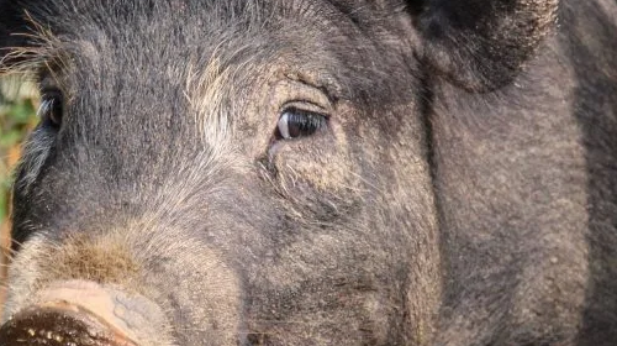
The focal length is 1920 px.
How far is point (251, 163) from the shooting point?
3.57 meters

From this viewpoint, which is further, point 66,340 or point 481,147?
point 481,147

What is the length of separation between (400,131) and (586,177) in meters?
0.51

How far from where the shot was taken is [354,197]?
3688 mm

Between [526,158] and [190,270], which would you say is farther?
[526,158]

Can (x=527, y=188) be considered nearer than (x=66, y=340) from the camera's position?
No

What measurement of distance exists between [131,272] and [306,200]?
508 mm

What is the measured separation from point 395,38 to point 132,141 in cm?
63

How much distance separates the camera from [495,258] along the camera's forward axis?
400cm

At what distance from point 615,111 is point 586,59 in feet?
0.42

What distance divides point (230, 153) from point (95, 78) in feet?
0.99

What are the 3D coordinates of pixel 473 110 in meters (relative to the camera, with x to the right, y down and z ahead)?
(0.34, -0.13, 4.01)

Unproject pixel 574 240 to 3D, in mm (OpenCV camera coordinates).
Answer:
(557, 141, 4075)

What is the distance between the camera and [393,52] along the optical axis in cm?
383

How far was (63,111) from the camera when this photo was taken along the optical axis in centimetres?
372

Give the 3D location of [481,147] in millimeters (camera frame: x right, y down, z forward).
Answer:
(357, -52, 4000)

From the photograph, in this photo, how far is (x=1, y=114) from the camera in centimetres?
488

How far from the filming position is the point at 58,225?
3391mm

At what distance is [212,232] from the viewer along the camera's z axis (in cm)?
341

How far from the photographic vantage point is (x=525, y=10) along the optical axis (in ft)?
12.4

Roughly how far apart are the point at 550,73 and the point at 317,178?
0.73 metres
